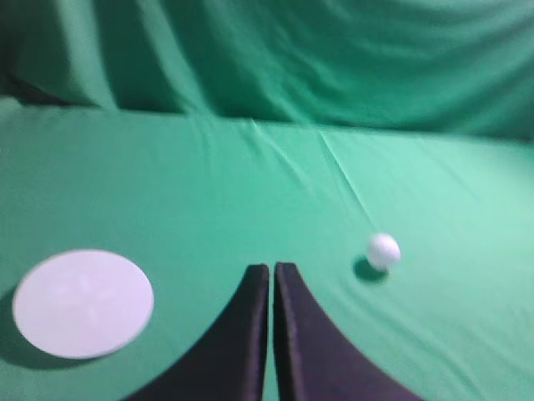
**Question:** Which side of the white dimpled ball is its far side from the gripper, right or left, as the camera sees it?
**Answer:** Right.

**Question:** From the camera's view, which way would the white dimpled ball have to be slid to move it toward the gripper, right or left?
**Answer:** Left.

